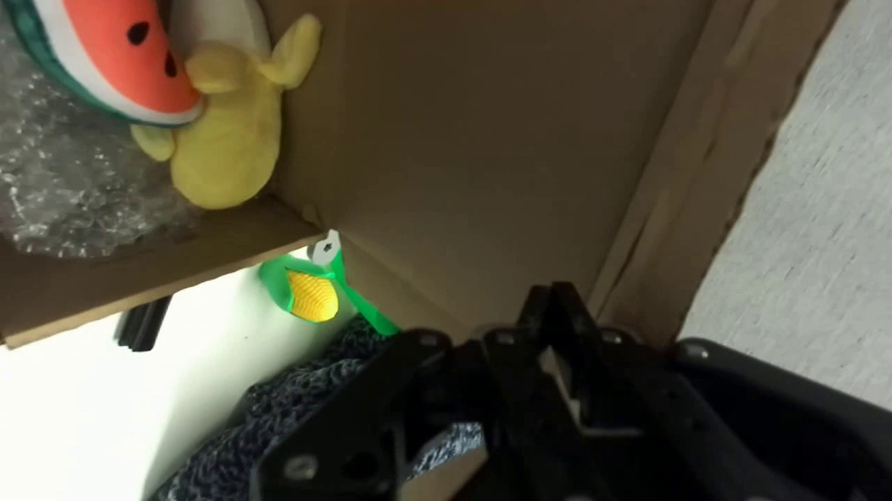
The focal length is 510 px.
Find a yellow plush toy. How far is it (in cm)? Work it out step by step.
Position in the image: (231, 149)
Endpoints: (190, 58), (281, 134)
Size in the image = sqrt((281 - 190)**2 + (134 - 58)**2) = 119 px
True size ~ 5.8 cm
Depth = focal length * true size / size in the image = 510 * 5.8 / 119 = 24.9 cm
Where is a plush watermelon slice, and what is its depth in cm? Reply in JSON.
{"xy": [125, 62], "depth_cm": 20.0}
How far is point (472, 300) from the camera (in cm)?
22.8
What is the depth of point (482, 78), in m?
0.19
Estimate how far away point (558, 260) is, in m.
0.19
